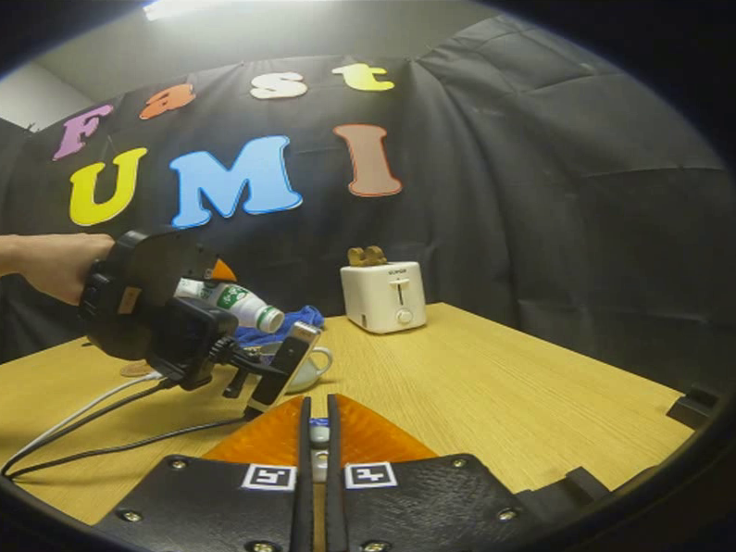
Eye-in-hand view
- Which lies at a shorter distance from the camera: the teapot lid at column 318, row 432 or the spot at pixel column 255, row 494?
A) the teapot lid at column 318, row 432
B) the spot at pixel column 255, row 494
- B
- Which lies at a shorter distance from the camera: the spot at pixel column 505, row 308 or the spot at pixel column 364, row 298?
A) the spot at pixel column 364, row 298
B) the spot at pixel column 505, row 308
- A
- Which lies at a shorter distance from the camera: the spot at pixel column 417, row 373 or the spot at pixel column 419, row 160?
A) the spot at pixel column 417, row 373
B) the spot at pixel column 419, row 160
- A
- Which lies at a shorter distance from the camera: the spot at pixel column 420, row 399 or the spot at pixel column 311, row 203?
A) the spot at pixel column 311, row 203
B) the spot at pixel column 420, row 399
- B
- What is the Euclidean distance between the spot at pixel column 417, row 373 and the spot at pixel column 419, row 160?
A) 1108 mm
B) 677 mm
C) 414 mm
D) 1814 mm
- B
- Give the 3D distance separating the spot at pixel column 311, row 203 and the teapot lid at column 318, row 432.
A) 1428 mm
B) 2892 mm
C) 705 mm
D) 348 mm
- C
